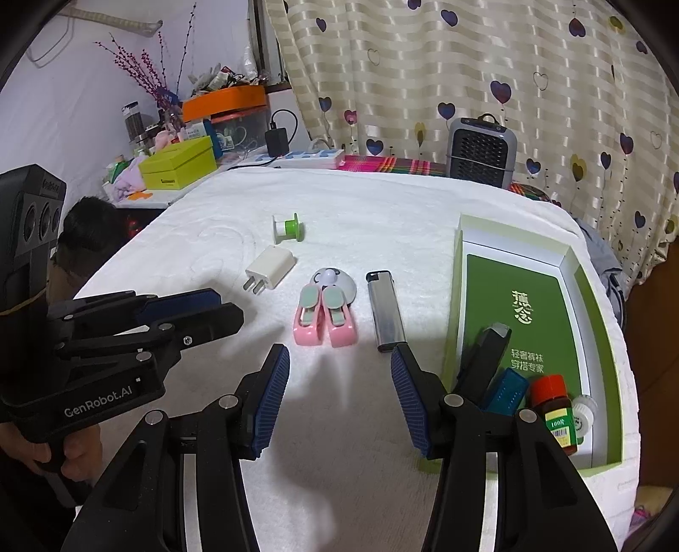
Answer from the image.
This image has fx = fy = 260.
Query: Does pixel column 184, row 140 lie farther from the camera than pixel column 354, row 237? Answer yes or no.
Result: yes
Query: What's the camera depth reading for pixel column 306, row 357? No need to be exact. Write numbers in words.
Result: seven inches
Query: Can you estimate how far pixel column 464, row 305 is from pixel column 184, row 140? No need to be exact. Write numbers in words.
Result: thirty-eight inches
Query: Say the depth of pixel column 372, row 260. No need to be exact. Write numbers in words.
Result: ten inches
Query: whether pixel column 530, row 264 is farther from the viewer than pixel column 251, row 377
Answer yes or no.
Result: yes
Query: Is the separation between pixel column 464, row 305 and the camera under 16 inches? Answer yes or no.
Result: yes
Query: Estimate the distance that separates pixel column 354, row 237 and pixel column 306, row 357. No need to be exact. Write numbers in words.
Result: six inches
